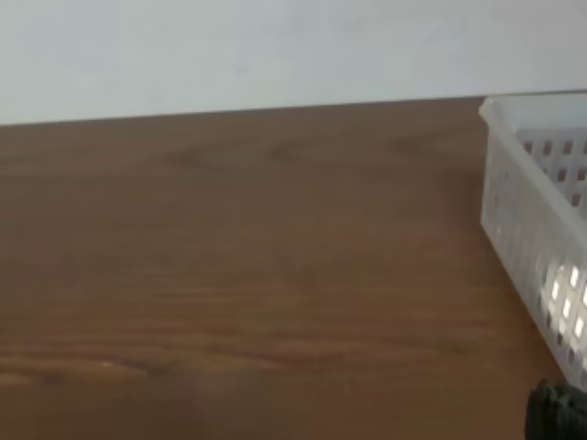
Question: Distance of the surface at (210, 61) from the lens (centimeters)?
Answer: It's roughly 57.5 cm from the lens.

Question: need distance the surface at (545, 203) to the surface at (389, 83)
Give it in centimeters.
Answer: Roughly 32.5 cm in a straight line.

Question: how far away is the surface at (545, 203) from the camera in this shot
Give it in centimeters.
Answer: About 31.2 cm.

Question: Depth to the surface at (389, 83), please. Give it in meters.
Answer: Depth: 0.610 m.

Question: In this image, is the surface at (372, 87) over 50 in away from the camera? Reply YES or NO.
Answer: NO

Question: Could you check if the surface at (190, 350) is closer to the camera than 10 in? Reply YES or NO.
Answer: NO

